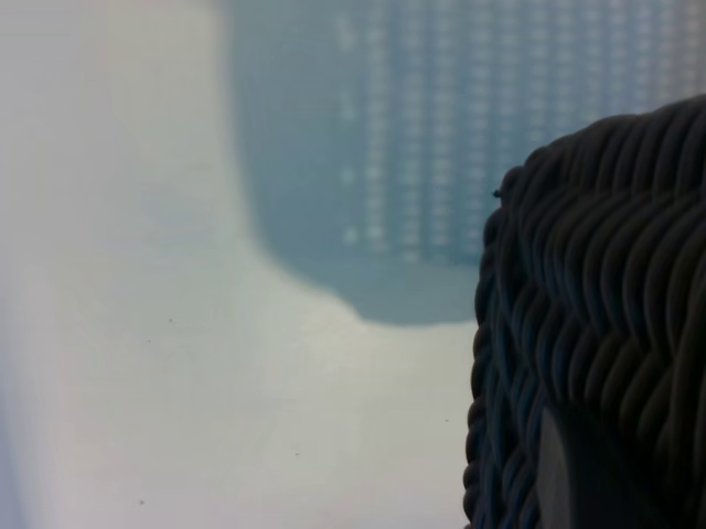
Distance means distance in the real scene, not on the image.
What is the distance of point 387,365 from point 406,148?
0.054 metres

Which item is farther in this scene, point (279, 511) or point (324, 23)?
point (279, 511)

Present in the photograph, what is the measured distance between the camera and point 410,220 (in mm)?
127

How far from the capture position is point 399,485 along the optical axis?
155 millimetres

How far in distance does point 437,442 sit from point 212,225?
0.272 ft

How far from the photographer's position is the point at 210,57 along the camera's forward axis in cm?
10.6

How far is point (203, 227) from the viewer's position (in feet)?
0.387

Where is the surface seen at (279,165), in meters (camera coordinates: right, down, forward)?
(-0.016, -0.017, 0.116)

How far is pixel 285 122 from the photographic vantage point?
113 millimetres

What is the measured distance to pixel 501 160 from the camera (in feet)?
0.412

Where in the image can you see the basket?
(596, 332)

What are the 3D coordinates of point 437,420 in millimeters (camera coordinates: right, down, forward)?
(20, 45, 150)

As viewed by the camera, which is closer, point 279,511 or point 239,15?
point 239,15

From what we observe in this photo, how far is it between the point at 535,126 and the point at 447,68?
0.024 metres

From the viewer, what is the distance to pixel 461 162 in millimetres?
124

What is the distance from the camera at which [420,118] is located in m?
0.118

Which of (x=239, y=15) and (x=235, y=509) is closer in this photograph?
(x=239, y=15)
